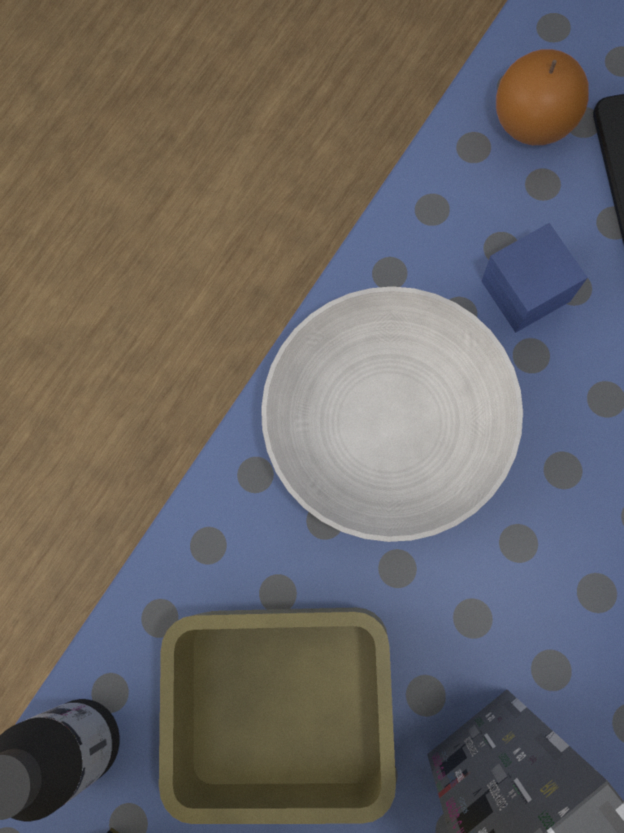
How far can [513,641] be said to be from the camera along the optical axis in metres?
0.468

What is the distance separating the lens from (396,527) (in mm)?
458

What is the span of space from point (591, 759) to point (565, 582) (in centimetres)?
10.3

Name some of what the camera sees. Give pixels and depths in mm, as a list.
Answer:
- bowl (392, 414): 498 mm
- bottle (54, 758): 397 mm

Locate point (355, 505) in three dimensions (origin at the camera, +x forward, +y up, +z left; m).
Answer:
(0.475, -0.056, -0.027)

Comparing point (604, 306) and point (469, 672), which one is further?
point (604, 306)

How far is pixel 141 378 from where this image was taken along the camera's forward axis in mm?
1450

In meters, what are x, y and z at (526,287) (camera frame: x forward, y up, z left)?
(0.467, 0.079, -0.132)

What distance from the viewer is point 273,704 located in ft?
1.539

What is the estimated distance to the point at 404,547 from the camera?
1.589ft

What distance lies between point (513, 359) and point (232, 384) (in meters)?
0.972

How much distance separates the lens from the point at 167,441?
142.1 centimetres

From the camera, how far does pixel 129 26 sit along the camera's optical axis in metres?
1.606

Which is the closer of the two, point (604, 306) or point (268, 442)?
point (268, 442)

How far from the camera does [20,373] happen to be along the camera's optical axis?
4.829ft

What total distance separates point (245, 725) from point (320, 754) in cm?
4.9

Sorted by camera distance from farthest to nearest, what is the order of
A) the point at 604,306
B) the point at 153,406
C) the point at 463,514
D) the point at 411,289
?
the point at 153,406 → the point at 604,306 → the point at 411,289 → the point at 463,514

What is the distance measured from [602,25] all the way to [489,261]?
0.216 meters
